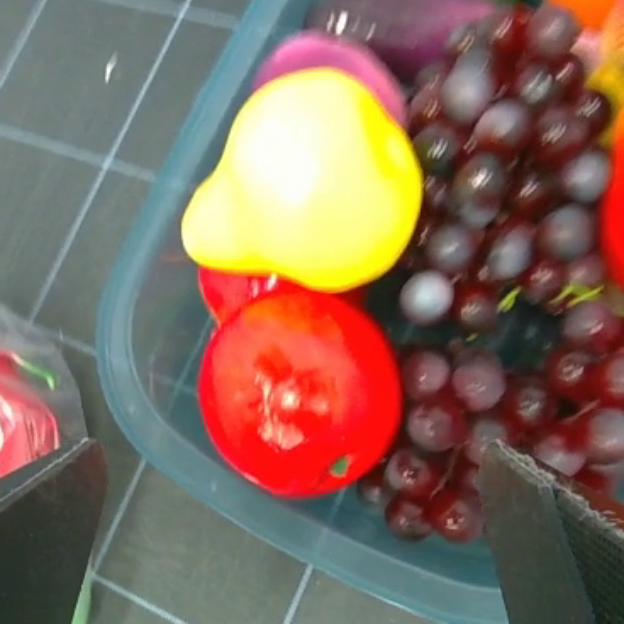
Do you know how wide the red tomato is?
[A] 11.1 cm
[B] 7.8 cm
=> [B]
What's the yellow pear's width?
[A] 7.1 cm
[B] 16.9 cm
[C] 11.0 cm
=> [A]
For the yellow pear and the teal bin, whose distance to the camera is larger?
[A] the teal bin
[B] the yellow pear
=> [A]
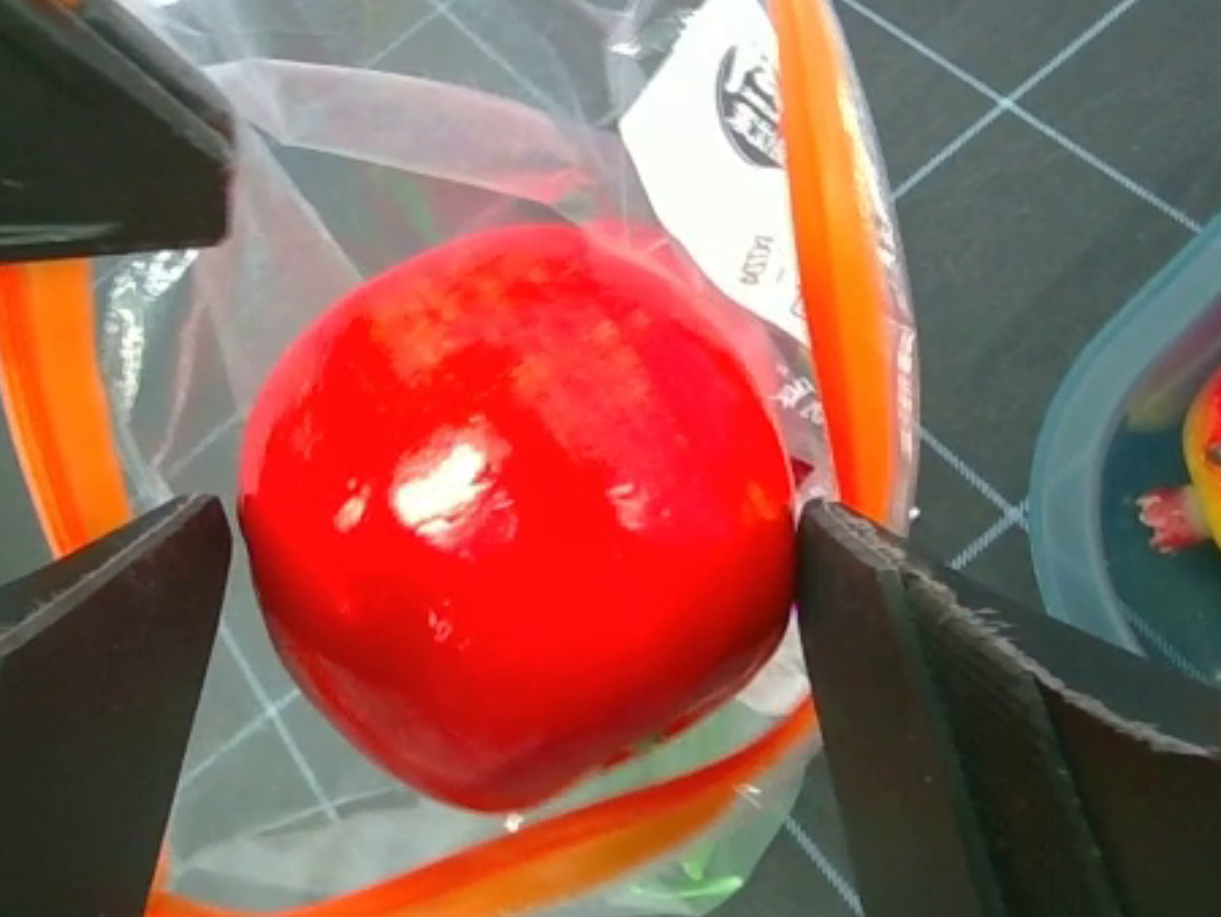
Do you know how wide the red apple is?
[A] 1.8 cm
[B] 2.8 cm
[C] 6.7 cm
[D] 4.3 cm
=> [C]
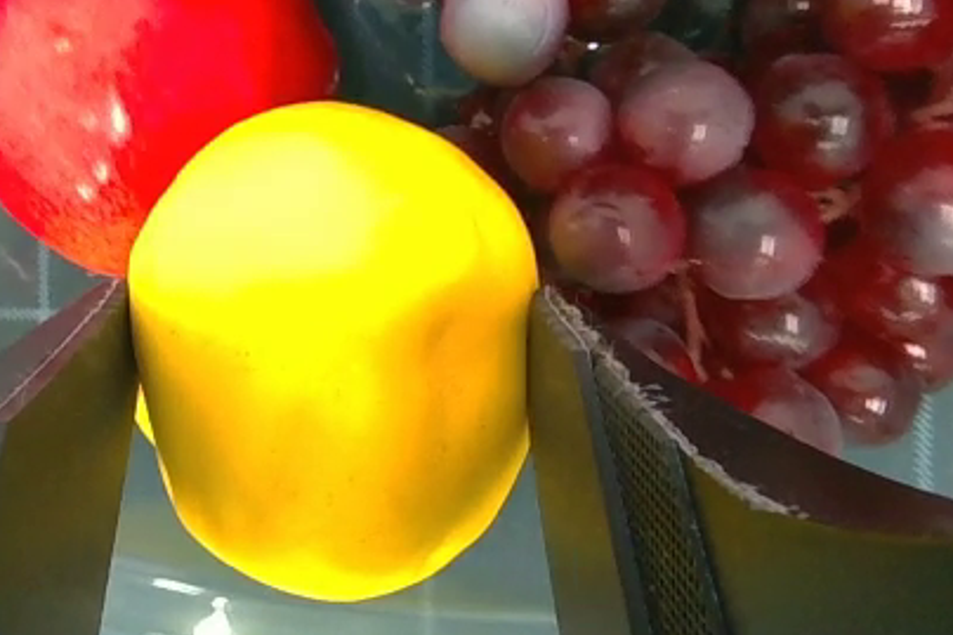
Do you know how wide the yellow toy fruit at 329,338 is?
[A] 5.7 cm
[B] 10.3 cm
=> [A]
